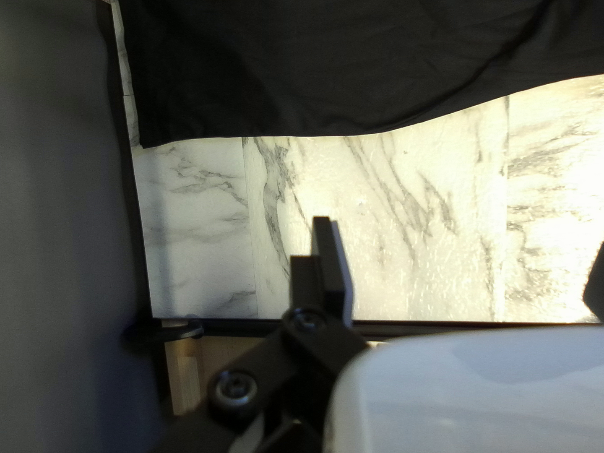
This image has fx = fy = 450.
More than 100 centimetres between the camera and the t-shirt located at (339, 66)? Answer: No.
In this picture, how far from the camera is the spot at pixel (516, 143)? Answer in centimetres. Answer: 51.8
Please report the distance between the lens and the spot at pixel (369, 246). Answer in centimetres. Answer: 56.7
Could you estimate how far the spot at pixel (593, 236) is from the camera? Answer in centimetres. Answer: 52.3
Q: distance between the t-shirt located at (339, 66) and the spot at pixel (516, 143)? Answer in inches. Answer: 8.5
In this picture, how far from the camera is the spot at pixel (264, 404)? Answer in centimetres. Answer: 9.1
